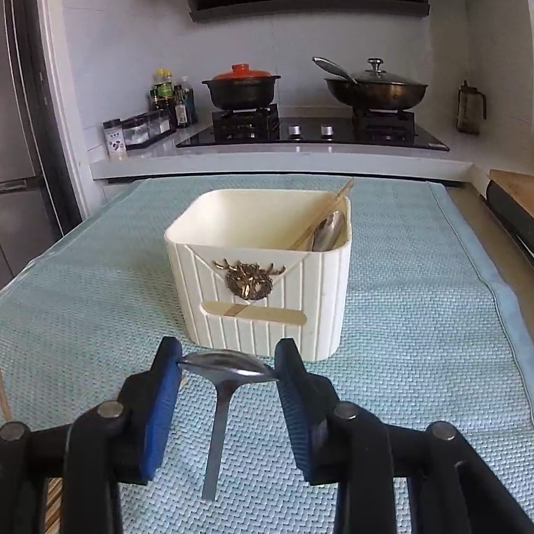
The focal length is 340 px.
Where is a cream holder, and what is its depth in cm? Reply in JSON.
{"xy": [263, 271], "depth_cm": 26.1}
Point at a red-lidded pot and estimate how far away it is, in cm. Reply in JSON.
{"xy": [239, 90], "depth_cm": 91.4}
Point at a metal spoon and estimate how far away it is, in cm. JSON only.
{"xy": [226, 367], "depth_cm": 11.6}
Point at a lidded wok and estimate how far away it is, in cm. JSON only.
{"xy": [376, 90], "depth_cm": 74.7}
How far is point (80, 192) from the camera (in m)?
0.901
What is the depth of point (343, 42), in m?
1.001
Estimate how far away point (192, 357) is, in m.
0.119
